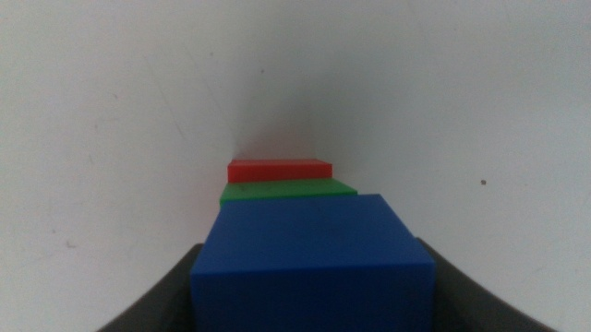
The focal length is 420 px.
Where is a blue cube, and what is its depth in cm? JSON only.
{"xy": [315, 264], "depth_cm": 9.3}
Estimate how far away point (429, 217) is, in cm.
25.4
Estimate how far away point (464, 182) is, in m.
0.26
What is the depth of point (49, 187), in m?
0.23
